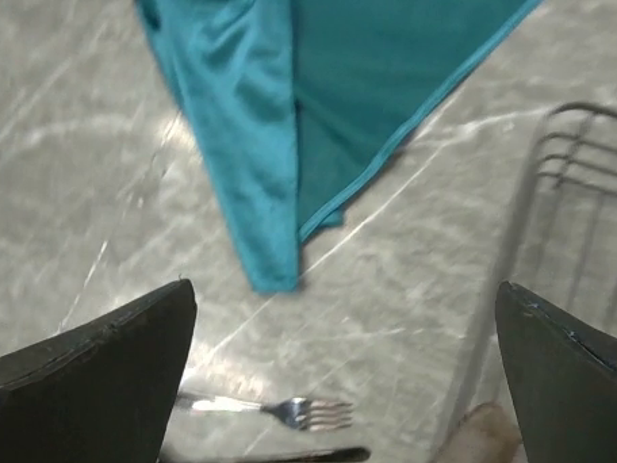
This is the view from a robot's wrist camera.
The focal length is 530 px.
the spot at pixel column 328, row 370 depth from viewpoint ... 42 cm
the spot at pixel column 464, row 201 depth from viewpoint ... 41 cm
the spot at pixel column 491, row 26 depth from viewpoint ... 43 cm
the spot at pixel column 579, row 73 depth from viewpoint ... 41 cm
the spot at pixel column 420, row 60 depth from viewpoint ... 43 cm
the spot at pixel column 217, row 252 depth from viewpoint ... 45 cm
